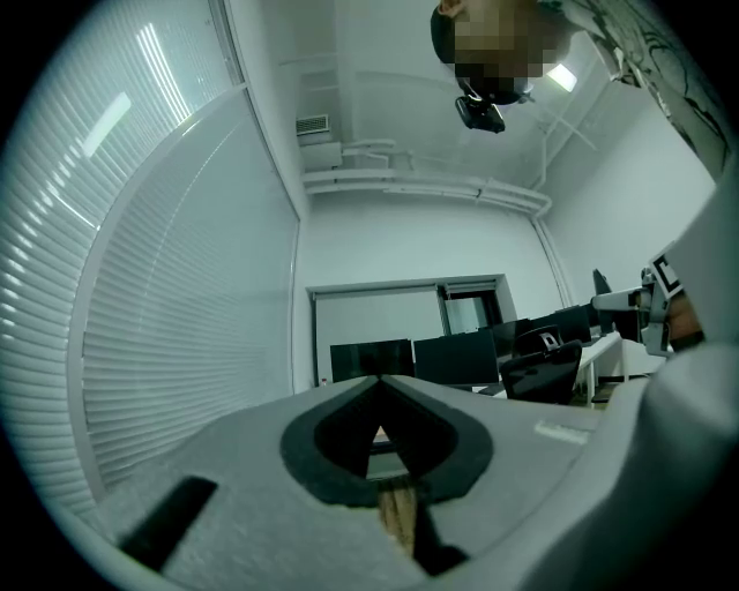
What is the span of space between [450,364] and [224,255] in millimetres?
1332

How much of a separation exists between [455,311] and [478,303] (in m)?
0.397

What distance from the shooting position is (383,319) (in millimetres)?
1650

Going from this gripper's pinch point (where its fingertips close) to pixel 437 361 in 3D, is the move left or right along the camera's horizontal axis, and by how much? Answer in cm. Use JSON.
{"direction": "right", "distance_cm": 41.5}

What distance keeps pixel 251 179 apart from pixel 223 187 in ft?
0.824

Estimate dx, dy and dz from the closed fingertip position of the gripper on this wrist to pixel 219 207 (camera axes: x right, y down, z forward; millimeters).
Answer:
(-635, -410, 428)

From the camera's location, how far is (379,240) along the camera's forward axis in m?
1.749

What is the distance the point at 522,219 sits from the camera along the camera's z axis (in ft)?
6.709

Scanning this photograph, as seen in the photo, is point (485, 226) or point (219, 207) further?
point (485, 226)

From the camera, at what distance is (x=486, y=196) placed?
1.774 meters

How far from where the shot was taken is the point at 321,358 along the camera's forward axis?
1514 mm

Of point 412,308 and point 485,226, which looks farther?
point 485,226

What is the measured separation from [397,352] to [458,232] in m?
1.535

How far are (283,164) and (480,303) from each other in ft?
8.570

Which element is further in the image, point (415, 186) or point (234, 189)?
point (415, 186)

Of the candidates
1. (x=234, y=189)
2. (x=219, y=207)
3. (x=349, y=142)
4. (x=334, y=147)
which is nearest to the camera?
(x=219, y=207)

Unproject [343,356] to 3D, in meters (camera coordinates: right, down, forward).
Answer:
(-0.212, 0.461, 1.230)

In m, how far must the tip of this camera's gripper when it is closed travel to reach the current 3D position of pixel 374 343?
1.193

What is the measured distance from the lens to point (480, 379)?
0.840m

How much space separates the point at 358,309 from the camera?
5.464ft

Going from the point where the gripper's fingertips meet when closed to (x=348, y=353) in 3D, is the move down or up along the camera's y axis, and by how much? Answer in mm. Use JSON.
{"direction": "down", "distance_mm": 391}

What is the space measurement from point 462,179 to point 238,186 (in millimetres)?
2016

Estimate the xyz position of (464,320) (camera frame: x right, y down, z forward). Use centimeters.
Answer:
(116.8, 34.0, 204.5)

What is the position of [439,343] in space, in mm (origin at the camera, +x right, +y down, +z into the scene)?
(438, 328, 1078)

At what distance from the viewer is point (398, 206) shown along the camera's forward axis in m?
1.925

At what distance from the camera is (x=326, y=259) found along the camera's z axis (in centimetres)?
165.3

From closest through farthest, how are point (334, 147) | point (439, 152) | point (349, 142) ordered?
point (334, 147)
point (349, 142)
point (439, 152)
